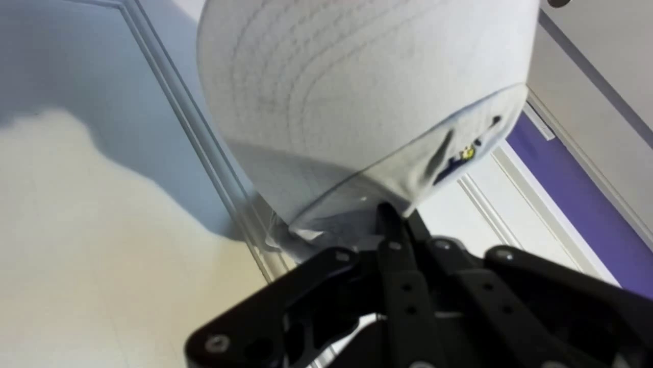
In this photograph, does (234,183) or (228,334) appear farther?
(234,183)

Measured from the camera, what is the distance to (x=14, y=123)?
0.238 meters

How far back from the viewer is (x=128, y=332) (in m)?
0.213

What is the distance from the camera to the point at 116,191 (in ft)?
0.823

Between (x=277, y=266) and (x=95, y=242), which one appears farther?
(x=277, y=266)

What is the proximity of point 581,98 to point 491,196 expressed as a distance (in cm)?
63.4

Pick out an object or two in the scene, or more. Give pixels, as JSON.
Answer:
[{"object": "brim", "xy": [367, 76]}]

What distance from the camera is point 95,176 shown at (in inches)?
9.78

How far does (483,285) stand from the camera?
0.098 metres

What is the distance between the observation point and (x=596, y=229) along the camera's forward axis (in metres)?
0.758

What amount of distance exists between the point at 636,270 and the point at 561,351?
2.953 ft

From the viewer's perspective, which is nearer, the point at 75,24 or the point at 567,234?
the point at 75,24

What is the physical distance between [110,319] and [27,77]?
18.0cm

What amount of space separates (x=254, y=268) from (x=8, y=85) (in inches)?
8.09

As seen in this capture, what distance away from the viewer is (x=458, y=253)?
12.3 cm

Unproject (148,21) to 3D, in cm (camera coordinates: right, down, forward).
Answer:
(-16.7, -15.2, 34.5)

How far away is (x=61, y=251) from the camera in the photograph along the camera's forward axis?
21.5 centimetres

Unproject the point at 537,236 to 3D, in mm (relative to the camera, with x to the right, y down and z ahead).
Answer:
(317, 76, 569)
